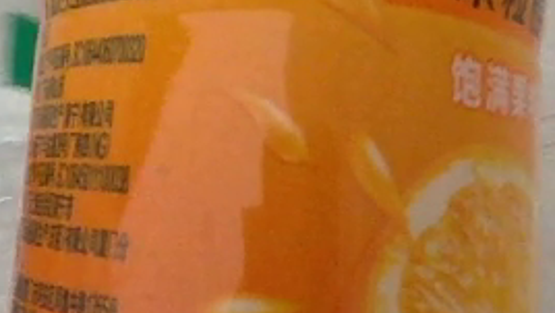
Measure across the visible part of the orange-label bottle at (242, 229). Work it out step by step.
Actual size ≈ 4.6 cm
Edges: (23, 219), (532, 244)
Size in pixels = sqrt((532 - 23)^2 + (244 - 219)^2) = 510 px
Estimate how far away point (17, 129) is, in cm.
18.1
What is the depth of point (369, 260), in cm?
6.4
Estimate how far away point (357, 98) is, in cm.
6.4
